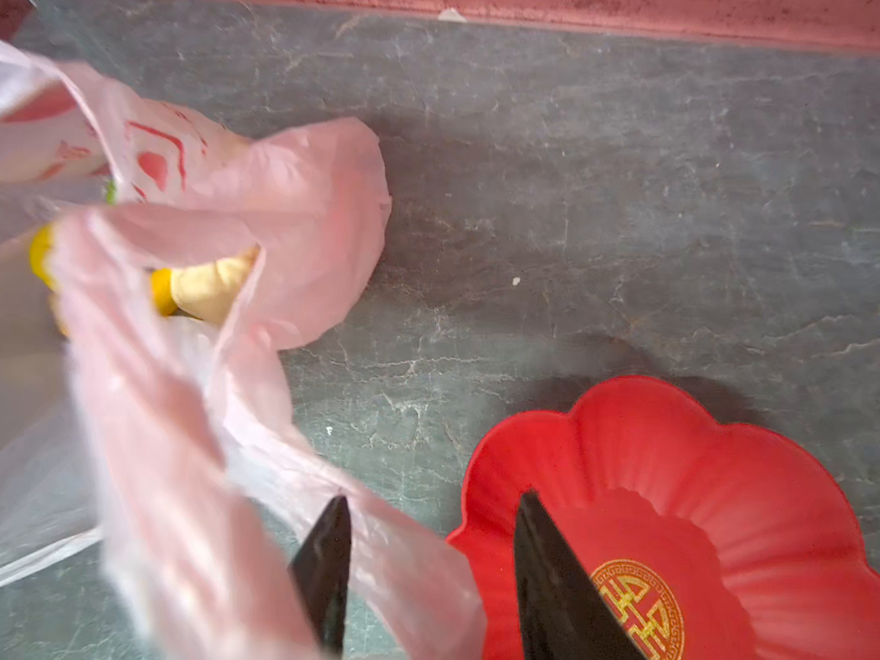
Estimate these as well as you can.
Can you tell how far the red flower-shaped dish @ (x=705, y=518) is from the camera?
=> 0.277 m
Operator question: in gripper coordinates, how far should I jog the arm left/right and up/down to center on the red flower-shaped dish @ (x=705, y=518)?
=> right: 0.181 m, then down: 0.167 m
